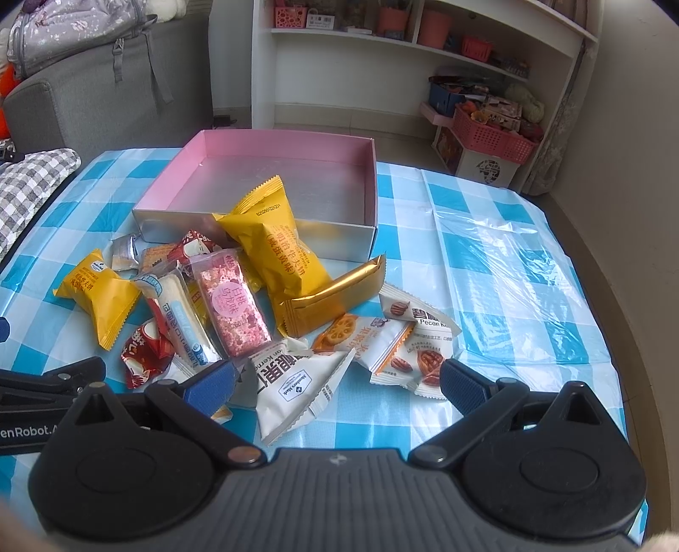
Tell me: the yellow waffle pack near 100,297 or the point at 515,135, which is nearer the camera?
The yellow waffle pack near 100,297
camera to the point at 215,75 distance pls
About 38.8 inches
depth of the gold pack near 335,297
About 10.0 inches
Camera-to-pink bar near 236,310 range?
About 8.9 inches
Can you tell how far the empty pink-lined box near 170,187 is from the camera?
About 13.6 inches
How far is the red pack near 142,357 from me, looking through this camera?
About 8.2 inches
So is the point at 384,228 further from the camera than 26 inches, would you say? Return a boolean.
False
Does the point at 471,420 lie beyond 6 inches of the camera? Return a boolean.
False
